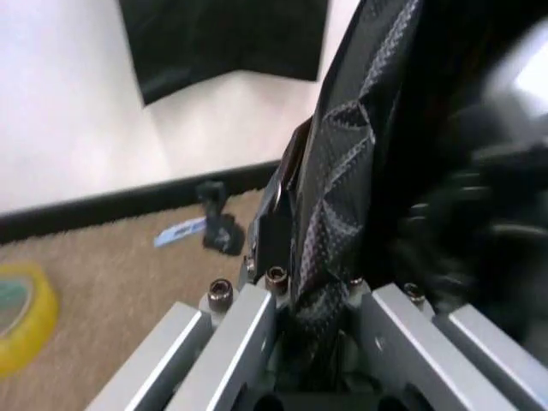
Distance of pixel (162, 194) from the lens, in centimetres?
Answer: 53.6
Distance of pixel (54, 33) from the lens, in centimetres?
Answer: 35.5
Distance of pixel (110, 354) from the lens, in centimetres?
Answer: 39.6
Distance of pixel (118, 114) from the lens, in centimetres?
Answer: 43.5
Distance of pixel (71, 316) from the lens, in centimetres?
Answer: 42.4
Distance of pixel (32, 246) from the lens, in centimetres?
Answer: 48.2
